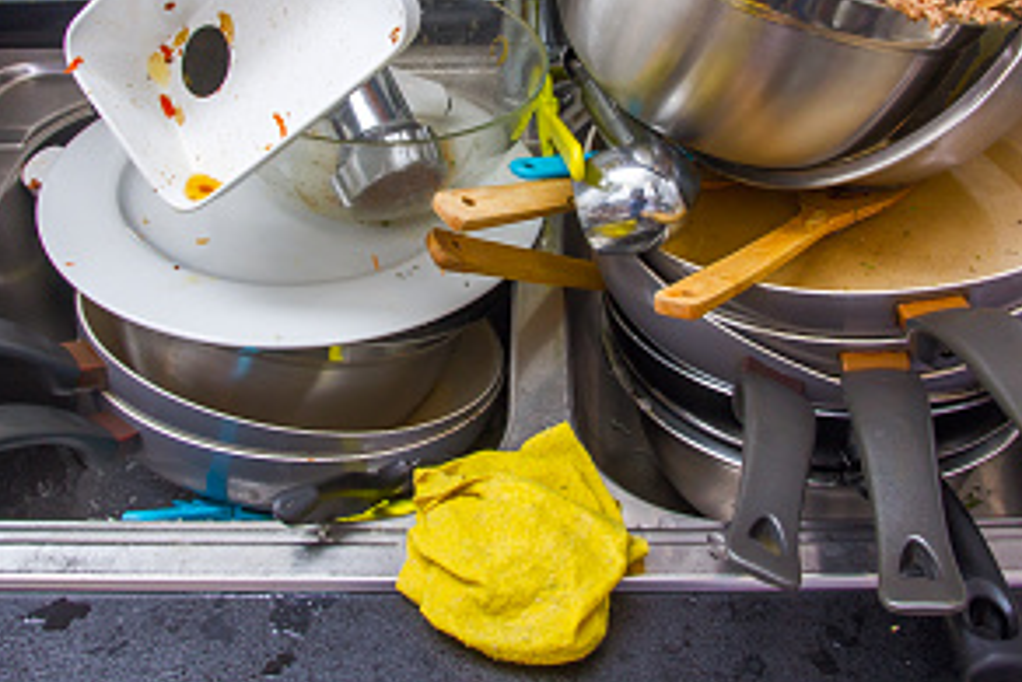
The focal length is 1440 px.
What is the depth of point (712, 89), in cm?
82.1
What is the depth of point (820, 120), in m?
0.815
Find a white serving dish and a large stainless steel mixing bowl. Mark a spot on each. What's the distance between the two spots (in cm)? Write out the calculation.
White serving dish: at (243, 260), depth ≈ 96.5 cm
Large stainless steel mixing bowl: at (740, 1), depth ≈ 78.7 cm
Difference across the image ≈ 34.4 cm
Depth difference = 96.5 - 78.7 = 17.8 cm
Total distance = √(difference across the image² + depth difference²) = √(34.4² + 17.8²) = 38.7 cm
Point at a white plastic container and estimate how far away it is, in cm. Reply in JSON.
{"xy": [243, 22], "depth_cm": 90.9}
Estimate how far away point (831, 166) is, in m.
0.849
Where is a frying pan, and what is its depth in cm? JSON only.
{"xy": [145, 417], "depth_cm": 91.4}
